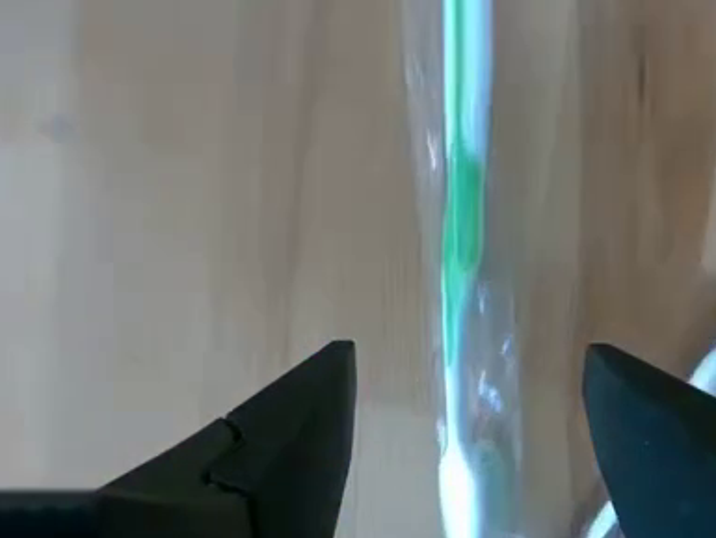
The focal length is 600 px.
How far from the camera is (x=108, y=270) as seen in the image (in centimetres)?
18.5

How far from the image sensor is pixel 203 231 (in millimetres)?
180

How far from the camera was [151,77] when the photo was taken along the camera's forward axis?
18.0 cm

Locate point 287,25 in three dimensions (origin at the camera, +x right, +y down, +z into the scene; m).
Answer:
(-0.020, -0.069, 0.173)

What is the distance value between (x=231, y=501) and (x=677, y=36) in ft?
0.543

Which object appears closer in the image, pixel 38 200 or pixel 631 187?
pixel 631 187

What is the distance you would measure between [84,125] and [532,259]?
0.135m

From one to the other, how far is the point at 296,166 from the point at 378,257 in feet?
0.115

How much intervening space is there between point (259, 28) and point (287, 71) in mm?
14

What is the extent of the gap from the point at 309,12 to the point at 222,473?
0.143 meters

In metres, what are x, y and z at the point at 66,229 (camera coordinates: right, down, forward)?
(-0.086, -0.011, 0.186)

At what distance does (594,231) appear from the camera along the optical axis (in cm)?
16.4

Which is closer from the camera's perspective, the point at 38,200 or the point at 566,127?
the point at 566,127

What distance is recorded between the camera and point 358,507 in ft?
0.582

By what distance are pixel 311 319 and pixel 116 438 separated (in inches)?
2.76

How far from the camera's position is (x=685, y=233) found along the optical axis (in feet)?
0.526

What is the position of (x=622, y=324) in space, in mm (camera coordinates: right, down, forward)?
(75, 16, 164)

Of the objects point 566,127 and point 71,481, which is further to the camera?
point 71,481

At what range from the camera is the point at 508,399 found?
170 mm

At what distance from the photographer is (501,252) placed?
0.551 feet

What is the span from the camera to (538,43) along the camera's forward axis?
0.537ft
